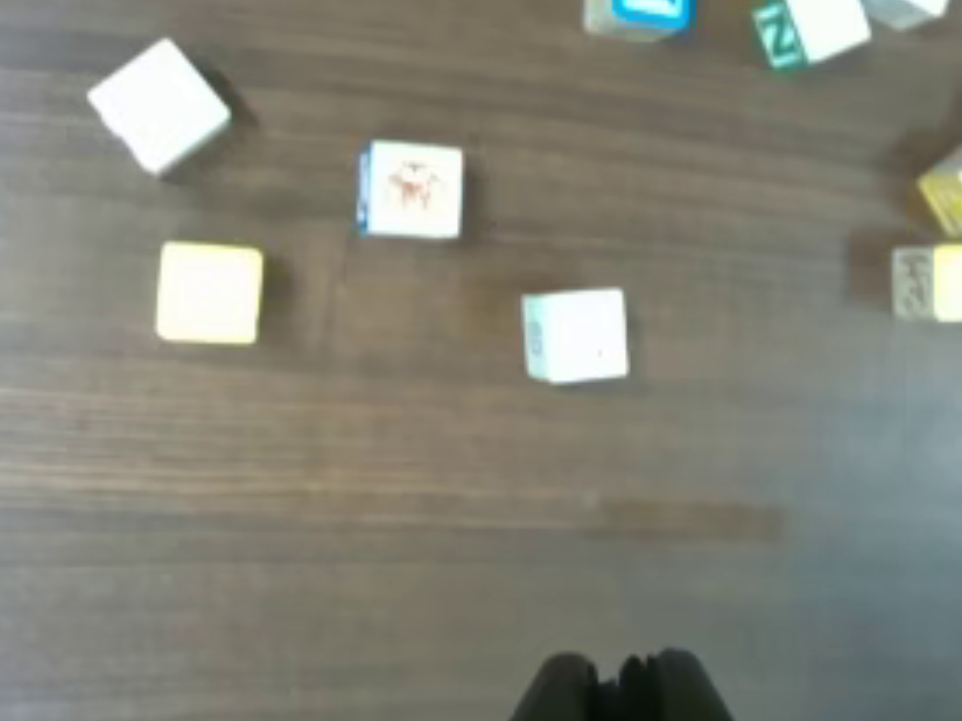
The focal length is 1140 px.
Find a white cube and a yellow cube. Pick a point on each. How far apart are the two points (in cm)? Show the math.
White cube: at (155, 99), depth ~ 34.8 cm
Yellow cube: at (211, 274), depth ~ 35.4 cm
Gap across the image ~ 5.6 cm
Depth gap = 35.4 - 34.8 = 0.6 cm
Straight-line distance = sqrt(gap across the image**2 + depth gap**2) = sqrt(5.6**2 + 0.6**2) = 5.6 cm
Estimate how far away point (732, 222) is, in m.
0.452
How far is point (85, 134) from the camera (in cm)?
36.9
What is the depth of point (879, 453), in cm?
47.7
